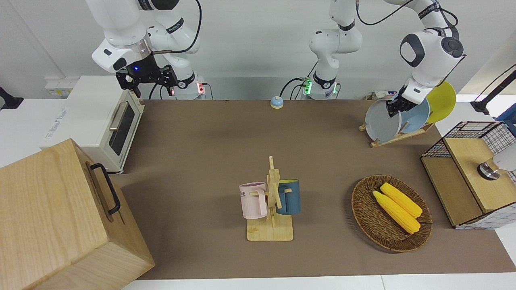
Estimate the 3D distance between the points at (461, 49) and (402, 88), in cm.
20.8
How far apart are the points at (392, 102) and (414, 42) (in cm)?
23.0
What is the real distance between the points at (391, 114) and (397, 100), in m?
0.098
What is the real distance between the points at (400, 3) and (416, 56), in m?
0.220
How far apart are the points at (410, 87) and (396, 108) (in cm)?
14.6
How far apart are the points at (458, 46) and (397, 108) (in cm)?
28.8
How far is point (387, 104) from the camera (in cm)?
95.0
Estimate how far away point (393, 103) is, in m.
0.941
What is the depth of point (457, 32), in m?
0.789
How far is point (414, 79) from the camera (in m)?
0.823
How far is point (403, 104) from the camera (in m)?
0.932
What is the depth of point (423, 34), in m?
0.776
